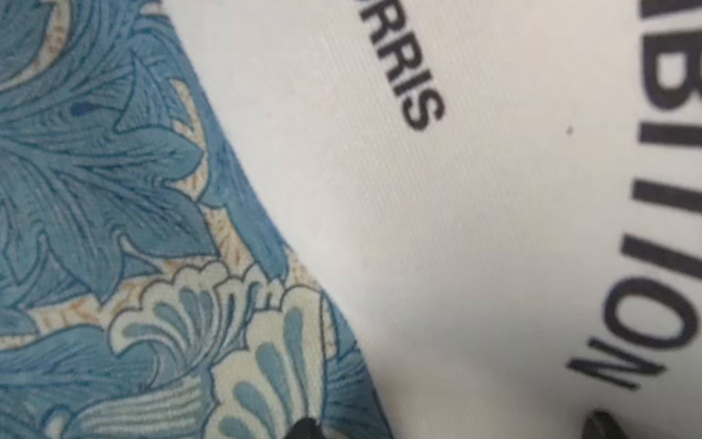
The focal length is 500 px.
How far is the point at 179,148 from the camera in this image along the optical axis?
0.355 ft

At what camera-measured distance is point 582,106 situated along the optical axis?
0.065 metres

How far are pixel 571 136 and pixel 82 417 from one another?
0.106 meters

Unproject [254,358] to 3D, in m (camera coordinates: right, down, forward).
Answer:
(-0.017, 0.024, 0.103)

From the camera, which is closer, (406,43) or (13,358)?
(406,43)

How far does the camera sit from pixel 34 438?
119 millimetres

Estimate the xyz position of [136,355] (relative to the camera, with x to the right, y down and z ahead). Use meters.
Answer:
(-0.039, 0.023, 0.110)

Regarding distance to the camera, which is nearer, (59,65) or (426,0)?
(426,0)

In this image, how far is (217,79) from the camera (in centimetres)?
9.8

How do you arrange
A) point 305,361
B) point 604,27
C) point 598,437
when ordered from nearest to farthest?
point 604,27
point 598,437
point 305,361

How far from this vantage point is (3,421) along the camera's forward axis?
4.76 inches

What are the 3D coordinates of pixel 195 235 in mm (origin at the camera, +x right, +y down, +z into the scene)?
(-29, 2, 108)

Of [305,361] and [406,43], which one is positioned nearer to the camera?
[406,43]

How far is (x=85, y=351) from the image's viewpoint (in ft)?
0.375

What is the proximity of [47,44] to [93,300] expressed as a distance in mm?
50

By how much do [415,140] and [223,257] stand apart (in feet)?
0.154

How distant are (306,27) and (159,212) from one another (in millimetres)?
48

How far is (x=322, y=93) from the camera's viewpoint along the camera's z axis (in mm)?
85

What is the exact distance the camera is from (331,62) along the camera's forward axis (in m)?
0.082

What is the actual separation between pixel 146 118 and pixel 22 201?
0.030m

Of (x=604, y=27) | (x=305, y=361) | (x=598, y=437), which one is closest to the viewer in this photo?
(x=604, y=27)

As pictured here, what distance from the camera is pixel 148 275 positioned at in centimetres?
10.9
